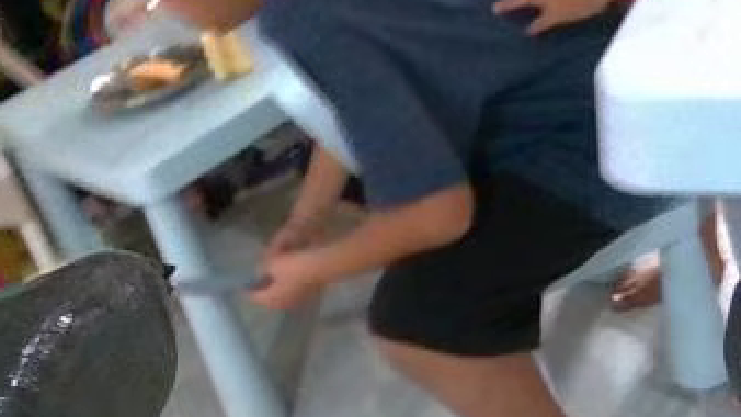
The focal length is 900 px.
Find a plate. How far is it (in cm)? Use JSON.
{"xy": [115, 93], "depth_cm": 120.0}
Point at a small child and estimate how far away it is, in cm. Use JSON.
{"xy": [354, 7], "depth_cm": 76.8}
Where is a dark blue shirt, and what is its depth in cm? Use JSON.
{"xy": [441, 88], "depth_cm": 80.7}
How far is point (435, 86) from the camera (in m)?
0.804
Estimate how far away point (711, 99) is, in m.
0.280
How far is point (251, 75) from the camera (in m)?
1.164
